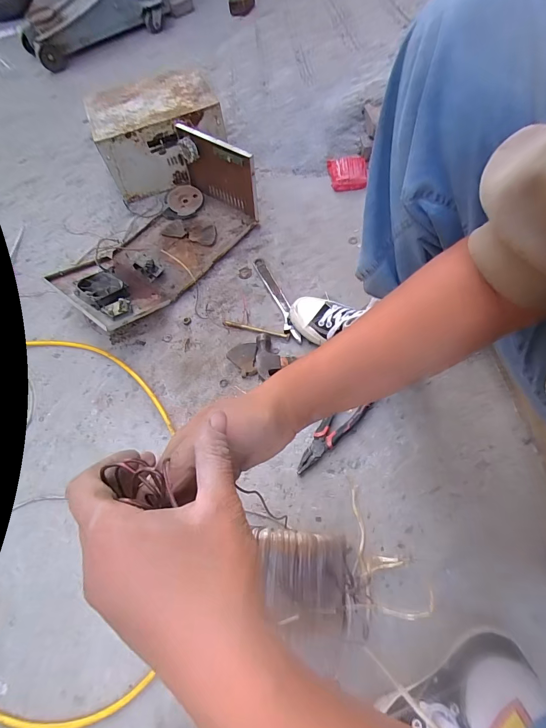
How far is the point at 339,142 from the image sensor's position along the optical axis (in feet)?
2.94

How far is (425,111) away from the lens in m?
0.30

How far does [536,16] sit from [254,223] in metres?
0.65

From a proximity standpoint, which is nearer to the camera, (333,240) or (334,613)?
(334,613)

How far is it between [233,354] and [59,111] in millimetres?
1044

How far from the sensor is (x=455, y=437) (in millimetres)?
587

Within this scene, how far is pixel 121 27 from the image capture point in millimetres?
1131

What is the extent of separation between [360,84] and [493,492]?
94.0 cm

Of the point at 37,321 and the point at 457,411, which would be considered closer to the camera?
the point at 457,411

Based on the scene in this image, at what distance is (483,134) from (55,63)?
145.0 centimetres

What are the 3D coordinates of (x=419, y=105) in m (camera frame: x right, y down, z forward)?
(0.127, -0.224, 0.303)

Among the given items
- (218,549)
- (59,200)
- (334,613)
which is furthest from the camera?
(59,200)

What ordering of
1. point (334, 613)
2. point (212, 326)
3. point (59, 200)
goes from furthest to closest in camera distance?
1. point (59, 200)
2. point (212, 326)
3. point (334, 613)

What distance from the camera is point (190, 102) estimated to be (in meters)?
0.80

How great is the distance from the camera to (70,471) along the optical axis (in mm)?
601

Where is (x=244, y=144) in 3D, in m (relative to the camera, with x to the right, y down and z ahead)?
(-0.077, -0.596, 0.951)

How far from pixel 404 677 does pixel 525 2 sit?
68.0cm

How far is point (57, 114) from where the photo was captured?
3.525 feet

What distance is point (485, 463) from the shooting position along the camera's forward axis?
56.3cm

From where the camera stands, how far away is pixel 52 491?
58.4 cm

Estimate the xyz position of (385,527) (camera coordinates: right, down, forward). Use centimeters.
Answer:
(17.1, 24.9, 53.4)

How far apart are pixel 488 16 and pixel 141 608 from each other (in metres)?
0.42

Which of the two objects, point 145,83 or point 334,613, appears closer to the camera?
point 334,613
